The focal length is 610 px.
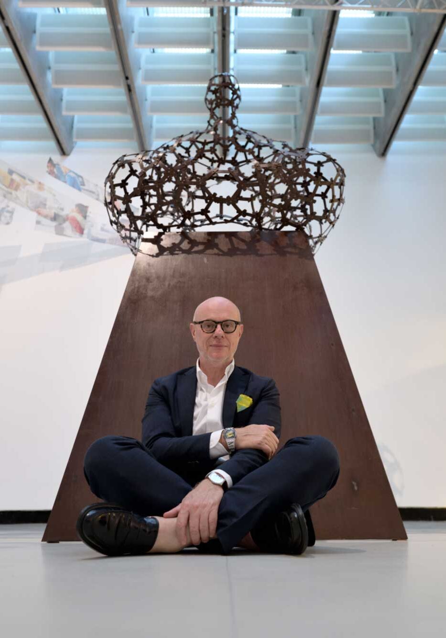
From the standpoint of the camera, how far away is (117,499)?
1.50m

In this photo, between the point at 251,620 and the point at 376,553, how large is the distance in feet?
3.19

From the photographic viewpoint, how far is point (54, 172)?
4.74 m

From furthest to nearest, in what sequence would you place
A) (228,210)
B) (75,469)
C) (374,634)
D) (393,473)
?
(228,210) → (393,473) → (75,469) → (374,634)

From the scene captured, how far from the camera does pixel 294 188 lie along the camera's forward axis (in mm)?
2885

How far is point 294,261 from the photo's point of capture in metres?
3.06

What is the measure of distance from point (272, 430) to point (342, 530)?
0.72 metres

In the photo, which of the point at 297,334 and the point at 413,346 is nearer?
the point at 297,334

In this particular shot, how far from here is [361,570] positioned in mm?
933

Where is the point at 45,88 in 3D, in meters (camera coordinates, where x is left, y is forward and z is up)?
(1.65, 5.70, 2.14)

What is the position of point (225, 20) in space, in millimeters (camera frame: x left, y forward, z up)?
(-24, 5043, 2446)

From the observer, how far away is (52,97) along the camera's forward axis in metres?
5.93

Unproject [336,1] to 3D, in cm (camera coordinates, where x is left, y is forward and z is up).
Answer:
(-83, 446, 231)

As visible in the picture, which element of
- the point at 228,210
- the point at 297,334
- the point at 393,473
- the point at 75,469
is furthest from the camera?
the point at 228,210

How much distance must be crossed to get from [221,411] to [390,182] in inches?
195

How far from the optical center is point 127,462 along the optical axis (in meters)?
1.47

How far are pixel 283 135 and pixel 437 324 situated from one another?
8.49 feet

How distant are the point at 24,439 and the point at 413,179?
4.42 metres

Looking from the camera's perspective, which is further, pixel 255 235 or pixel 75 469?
pixel 255 235

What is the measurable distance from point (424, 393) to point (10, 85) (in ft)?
16.2

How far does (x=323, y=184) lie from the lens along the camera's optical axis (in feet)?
9.42

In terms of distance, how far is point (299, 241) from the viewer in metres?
3.18

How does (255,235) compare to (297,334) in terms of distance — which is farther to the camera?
(255,235)
